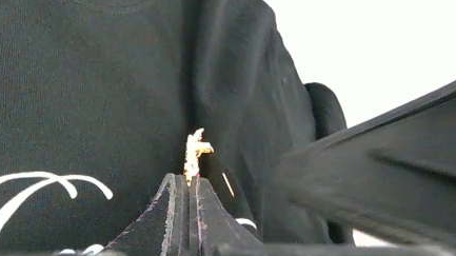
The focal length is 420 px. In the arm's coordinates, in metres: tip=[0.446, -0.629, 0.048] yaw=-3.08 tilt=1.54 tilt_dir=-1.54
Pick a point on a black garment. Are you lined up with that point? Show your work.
Black garment: pixel (59, 27)
Going straight down, the gripper lands at: (161, 198)
Gap right in the picture ≈ -0.058 m
Gap up in the picture ≈ 0.041 m
Picture right, in the arm's axes = (cos(yaw), sin(yaw)) = (cos(-3.08), sin(-3.08)) = (-0.998, -0.062)
Picture up, in the arm's axes = (-sin(yaw), cos(yaw)) = (0.062, -0.998)
Move = gap right × picture right + gap up × picture up = -0.058 × (-0.998, -0.062) + 0.041 × (0.062, -0.998) = (0.060, -0.037) m
New position = tip + move = (0.446, -0.629) + (0.060, -0.037) = (0.506, -0.666) m
Distance to move = √(0.060² + (-0.037)²) = 0.070 m
Lined up (within 0.02 m)? 0.070 ≥ 0.02, so no
